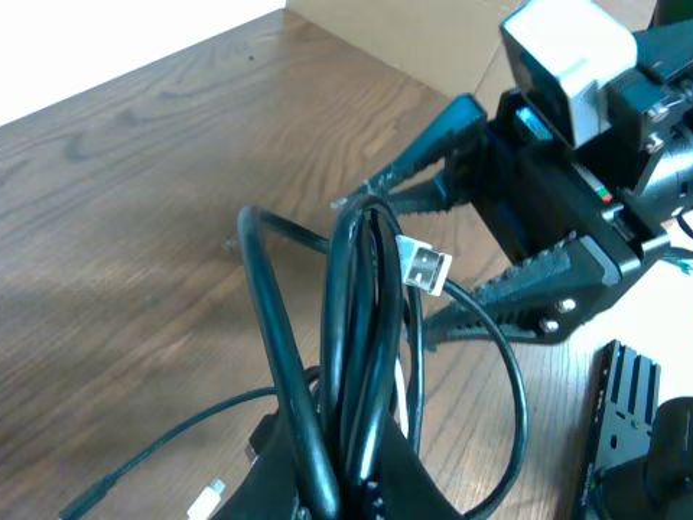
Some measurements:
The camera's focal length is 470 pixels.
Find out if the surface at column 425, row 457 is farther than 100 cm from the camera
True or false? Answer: False.
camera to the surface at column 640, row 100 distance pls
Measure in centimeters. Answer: 14.2
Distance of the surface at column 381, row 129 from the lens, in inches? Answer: 29.3
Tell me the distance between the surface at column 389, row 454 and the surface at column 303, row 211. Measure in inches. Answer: 20.7
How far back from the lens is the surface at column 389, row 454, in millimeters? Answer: 70
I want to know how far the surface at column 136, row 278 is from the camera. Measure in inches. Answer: 18.3
